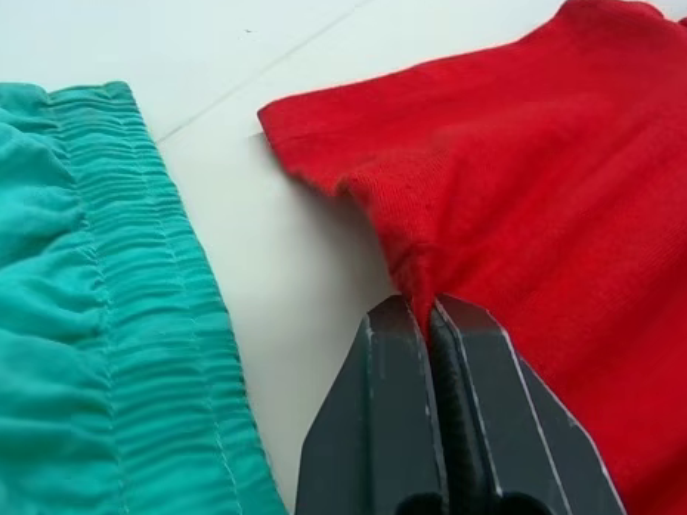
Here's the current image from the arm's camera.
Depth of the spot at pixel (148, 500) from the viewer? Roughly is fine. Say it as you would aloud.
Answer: nine centimetres
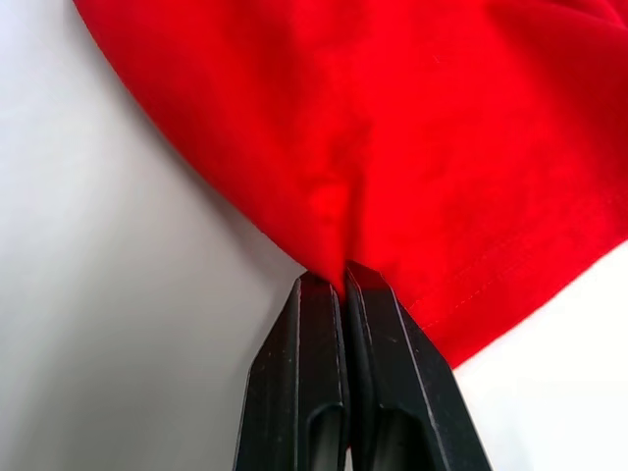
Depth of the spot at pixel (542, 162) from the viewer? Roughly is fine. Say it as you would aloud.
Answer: twelve centimetres
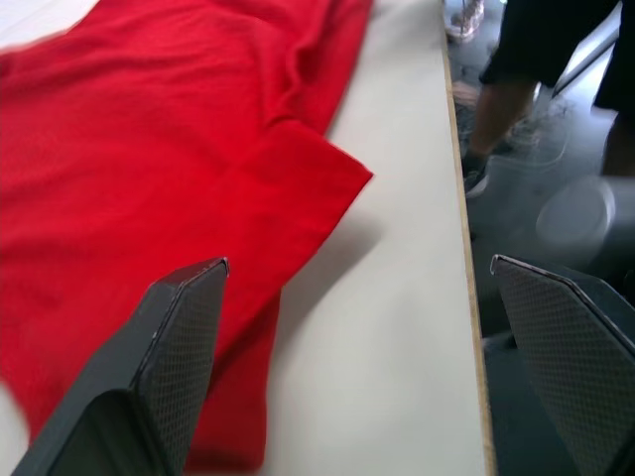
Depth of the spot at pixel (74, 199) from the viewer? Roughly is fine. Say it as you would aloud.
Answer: twenty centimetres
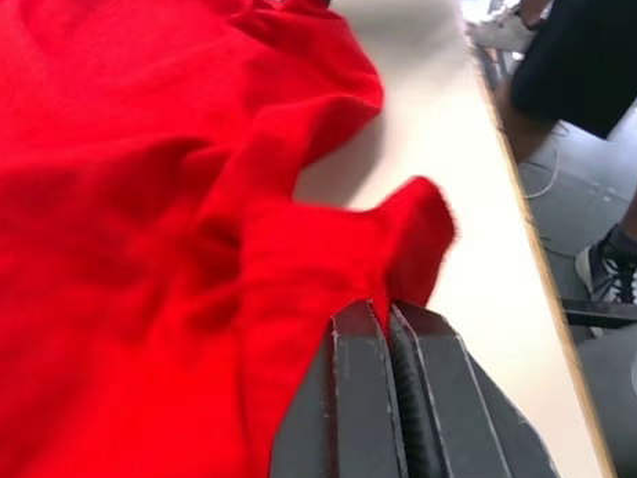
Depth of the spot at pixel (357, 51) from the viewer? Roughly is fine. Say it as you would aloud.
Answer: twenty-six centimetres
